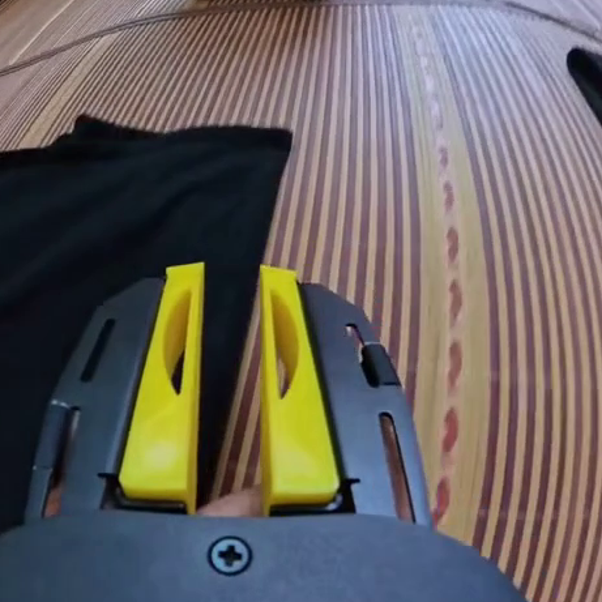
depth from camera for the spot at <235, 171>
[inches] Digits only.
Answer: 16.1
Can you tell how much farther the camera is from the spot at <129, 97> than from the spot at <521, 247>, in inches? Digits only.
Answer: 7.1
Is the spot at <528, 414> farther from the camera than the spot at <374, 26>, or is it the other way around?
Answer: spot at <374, 26>
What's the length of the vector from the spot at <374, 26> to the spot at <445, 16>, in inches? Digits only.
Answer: 6.0
